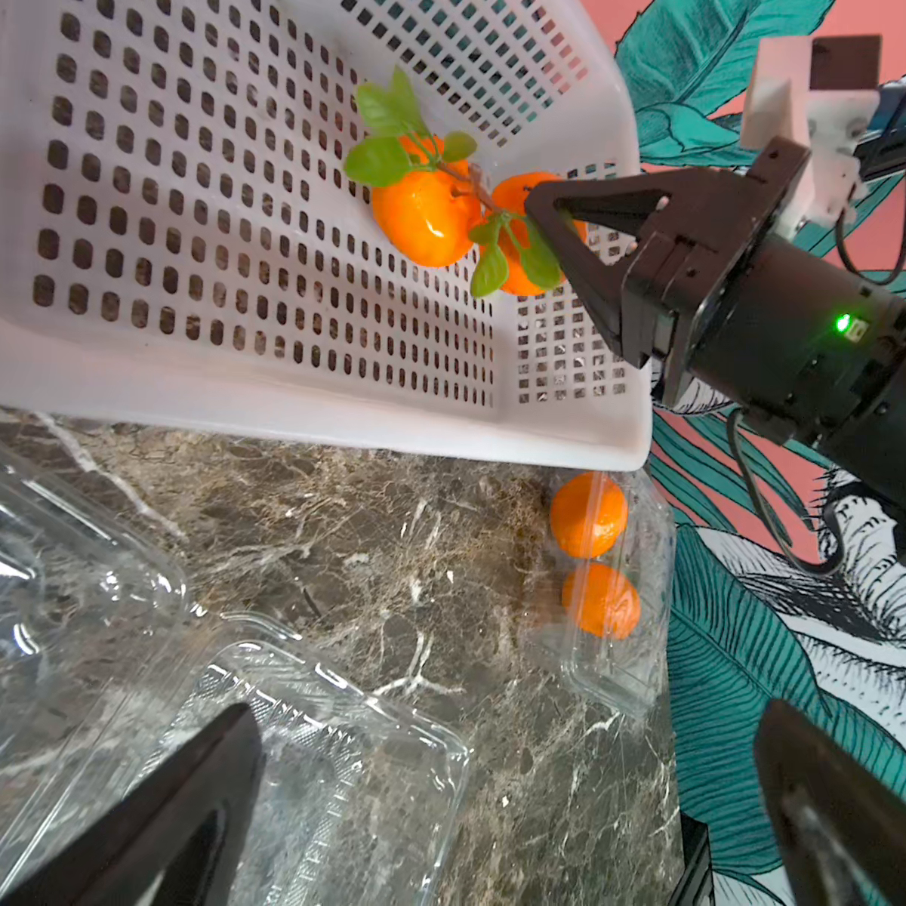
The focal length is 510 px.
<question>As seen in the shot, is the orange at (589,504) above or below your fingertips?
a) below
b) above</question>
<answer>b</answer>
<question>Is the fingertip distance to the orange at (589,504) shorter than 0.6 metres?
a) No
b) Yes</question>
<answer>b</answer>
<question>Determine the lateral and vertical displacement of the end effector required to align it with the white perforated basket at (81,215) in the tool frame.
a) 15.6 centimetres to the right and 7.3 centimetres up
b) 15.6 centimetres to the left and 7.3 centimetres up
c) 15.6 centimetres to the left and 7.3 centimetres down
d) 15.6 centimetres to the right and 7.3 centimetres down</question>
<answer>b</answer>
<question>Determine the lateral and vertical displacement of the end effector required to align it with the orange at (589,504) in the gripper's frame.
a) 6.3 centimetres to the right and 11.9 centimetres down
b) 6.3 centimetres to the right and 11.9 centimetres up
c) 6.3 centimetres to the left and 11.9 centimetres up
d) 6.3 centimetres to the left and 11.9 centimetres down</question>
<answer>a</answer>
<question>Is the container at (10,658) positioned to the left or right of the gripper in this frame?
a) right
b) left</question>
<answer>b</answer>
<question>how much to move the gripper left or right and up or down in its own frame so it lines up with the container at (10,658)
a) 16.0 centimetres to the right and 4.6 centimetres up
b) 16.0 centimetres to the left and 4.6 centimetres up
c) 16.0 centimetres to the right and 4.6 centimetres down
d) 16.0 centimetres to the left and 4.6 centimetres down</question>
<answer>d</answer>
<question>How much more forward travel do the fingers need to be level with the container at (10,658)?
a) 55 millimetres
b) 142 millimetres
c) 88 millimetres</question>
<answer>a</answer>
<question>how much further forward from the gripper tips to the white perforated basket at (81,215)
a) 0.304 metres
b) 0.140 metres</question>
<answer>b</answer>
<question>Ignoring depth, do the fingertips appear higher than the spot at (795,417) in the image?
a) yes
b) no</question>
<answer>b</answer>
